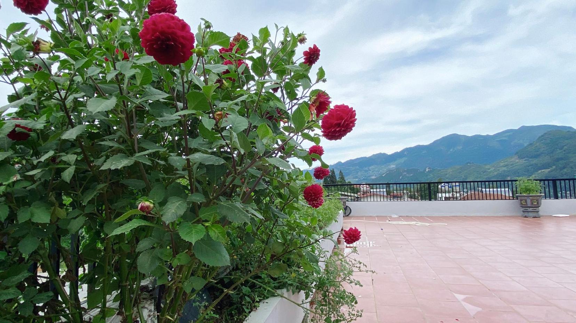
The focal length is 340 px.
**Question:** How much further from the camera does point (349, 121) appear to be than the large red dahlia bloom at (167, 38)?
**Answer:** 10.1 centimeters

**Question:** From the camera's point of view, which is nearer: the green leaf at (131, 226) or point (297, 77)?
**Answer:** The green leaf at (131, 226)

**Question:** What's the camera's distance to point (37, 136)?
**Answer:** 74.4 centimeters

